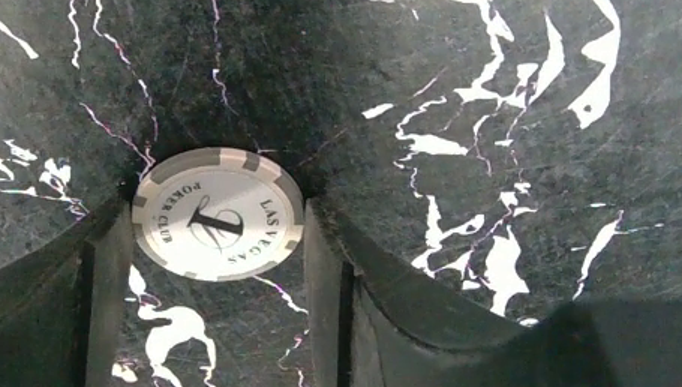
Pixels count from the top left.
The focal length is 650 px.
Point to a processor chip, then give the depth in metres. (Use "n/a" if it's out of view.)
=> n/a
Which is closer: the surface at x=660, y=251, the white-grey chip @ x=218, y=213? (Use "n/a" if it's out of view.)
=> The white-grey chip @ x=218, y=213 is in front.
